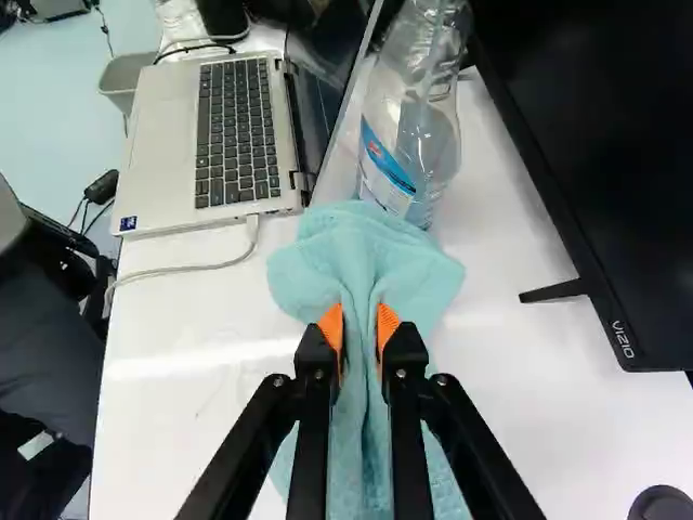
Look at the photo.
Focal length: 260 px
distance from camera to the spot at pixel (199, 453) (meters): 0.230
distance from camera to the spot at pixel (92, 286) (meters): 0.685
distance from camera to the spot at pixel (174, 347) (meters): 0.263
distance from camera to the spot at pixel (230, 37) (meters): 0.429
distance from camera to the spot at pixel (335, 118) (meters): 0.213
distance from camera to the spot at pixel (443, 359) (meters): 0.266
